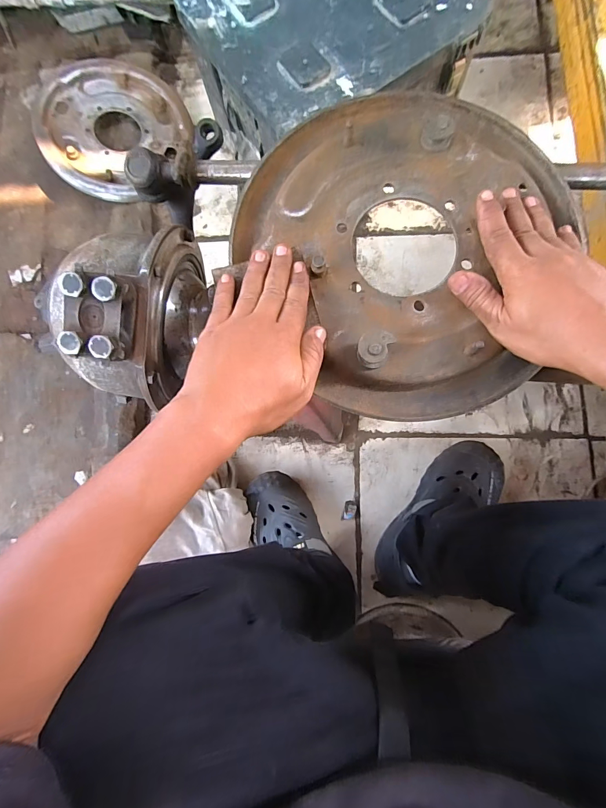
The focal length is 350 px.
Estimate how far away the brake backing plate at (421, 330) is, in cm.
30.9
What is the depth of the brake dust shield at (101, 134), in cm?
73.2
